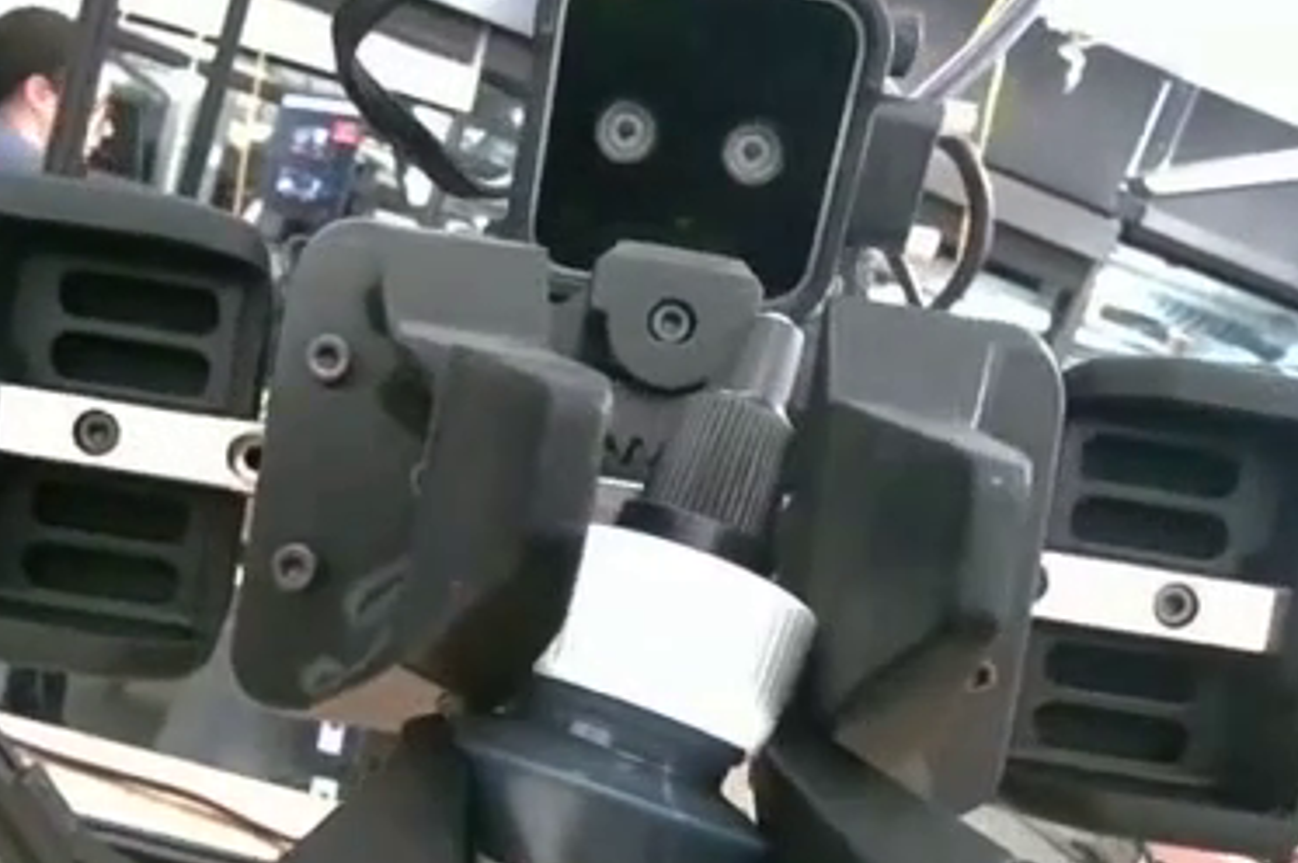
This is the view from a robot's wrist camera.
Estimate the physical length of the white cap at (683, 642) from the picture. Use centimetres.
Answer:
That's around 2.0 centimetres.
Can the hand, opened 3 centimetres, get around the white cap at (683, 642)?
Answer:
Yes
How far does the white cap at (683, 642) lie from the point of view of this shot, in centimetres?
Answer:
About 9.1 centimetres from the camera.
